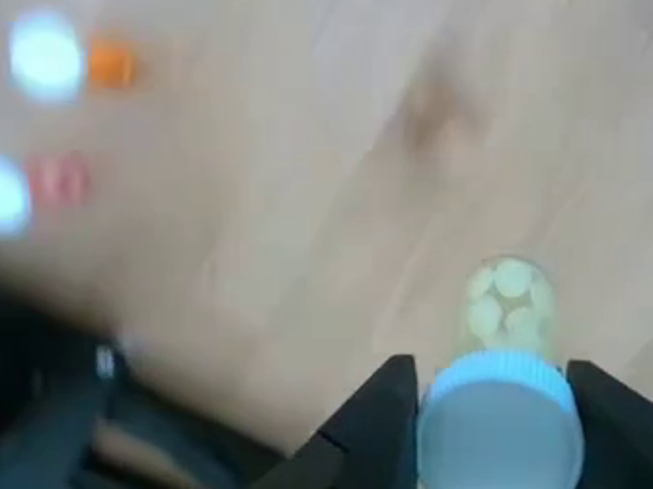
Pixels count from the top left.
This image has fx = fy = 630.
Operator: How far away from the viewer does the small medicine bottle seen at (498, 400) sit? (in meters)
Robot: 0.085 meters
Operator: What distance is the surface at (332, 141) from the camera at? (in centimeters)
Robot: 32.1 centimeters
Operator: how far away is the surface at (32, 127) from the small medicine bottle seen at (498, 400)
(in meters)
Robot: 0.304 meters
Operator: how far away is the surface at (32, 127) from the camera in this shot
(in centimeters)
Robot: 33.1 centimeters
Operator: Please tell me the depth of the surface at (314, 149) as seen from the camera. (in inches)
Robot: 12.7 inches
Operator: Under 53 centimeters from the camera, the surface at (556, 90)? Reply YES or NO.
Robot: YES
